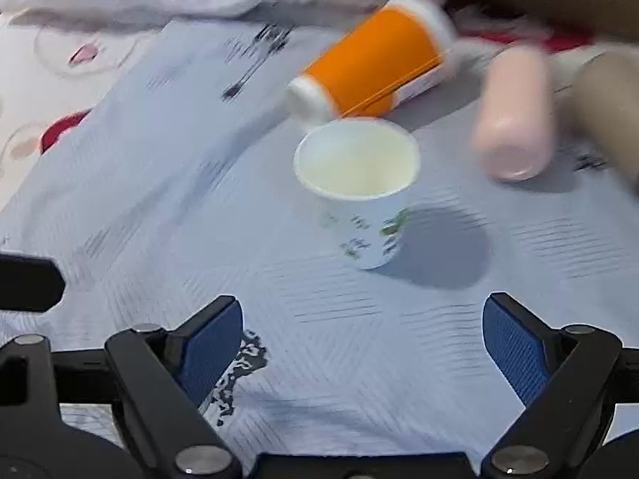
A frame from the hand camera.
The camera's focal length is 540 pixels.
How far from the camera would you say the pink cup near <511, 117> is? No need to be exact.
0.37 m

Quick check: width of the orange cup near <377, 70>? No need to be exact.
0.07 m

nearer the camera? the orange cup near <377, 70> or the taupe cup near <636, 117>
the taupe cup

